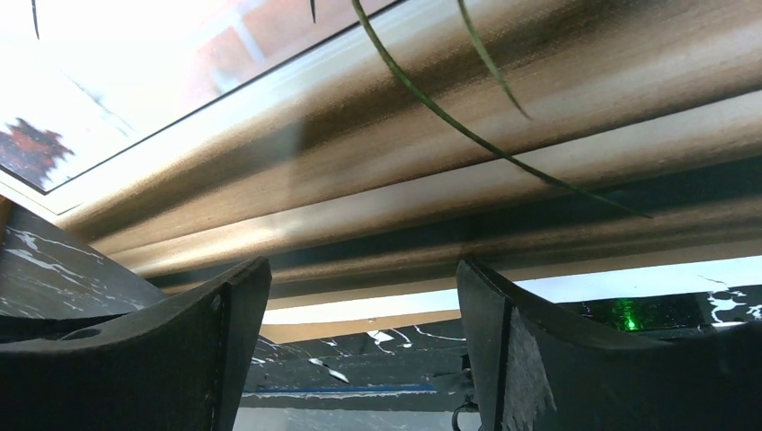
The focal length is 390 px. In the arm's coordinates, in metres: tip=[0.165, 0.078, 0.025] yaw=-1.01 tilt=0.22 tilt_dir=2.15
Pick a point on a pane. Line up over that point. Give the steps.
Pane: at (130, 62)
Spot straight below the gripper: (368, 241)
Offset right in the image ≈ -0.069 m
Offset up in the image ≈ 0.069 m
Image right, in the arm's axes = (cos(yaw), sin(yaw)) = (cos(-1.01), sin(-1.01)) = (0.532, -0.847)
Image up, in the arm's axes = (-sin(yaw), cos(yaw)) = (0.847, 0.532)
Move = offset right · image right + offset up · image up = -0.069 · (0.532, -0.847) + 0.069 · (0.847, 0.532) = (0.022, 0.095) m
Target = tip + move = (0.165, 0.078) + (0.022, 0.095) = (0.187, 0.173) m
Length of the move = √(0.022² + 0.095²) = 0.098 m
Lined up already (within 0.02 m)? 0.098 ≥ 0.02, so no
